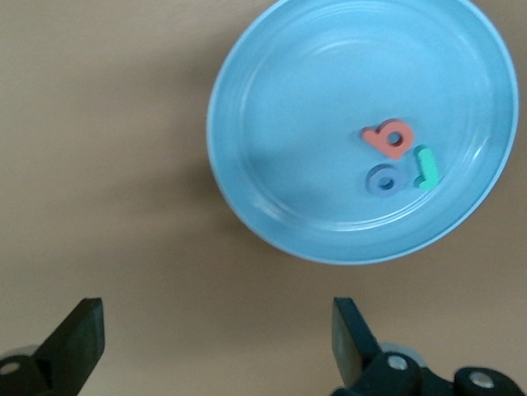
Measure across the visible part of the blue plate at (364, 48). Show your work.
True size ~ 19.7 cm
Edge pixels: (208, 117), (517, 117)
Size in the image = 517 - 208 = 309 px
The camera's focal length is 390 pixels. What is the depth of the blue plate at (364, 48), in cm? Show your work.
Distance from the camera = focal length * true size / size in the image = 390 * 19.7 / 309 = 24.9 cm
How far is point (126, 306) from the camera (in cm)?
33.8
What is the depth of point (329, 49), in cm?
25.2
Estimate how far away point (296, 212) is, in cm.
29.1
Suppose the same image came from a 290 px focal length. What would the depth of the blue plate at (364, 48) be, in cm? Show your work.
Distance from the camera = focal length * true size / size in the image = 290 * 19.7 / 309 = 18.5 cm
